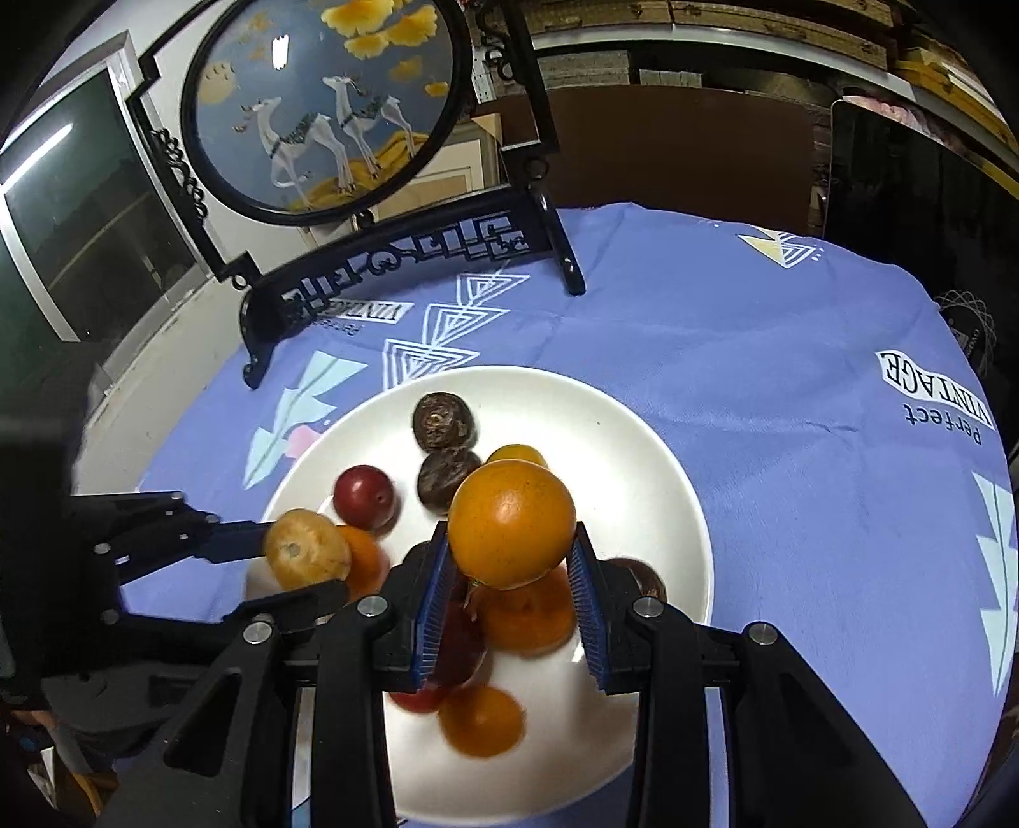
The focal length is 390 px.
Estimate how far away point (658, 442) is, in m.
0.19
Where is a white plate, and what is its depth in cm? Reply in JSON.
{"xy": [635, 499], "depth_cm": 19.4}
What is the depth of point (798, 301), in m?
0.27
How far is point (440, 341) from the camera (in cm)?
34.1
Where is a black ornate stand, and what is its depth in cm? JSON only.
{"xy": [511, 220], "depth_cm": 35.6}
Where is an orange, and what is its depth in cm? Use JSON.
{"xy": [511, 513], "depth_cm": 10.0}
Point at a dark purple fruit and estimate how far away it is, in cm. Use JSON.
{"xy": [440, 421], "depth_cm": 23.3}
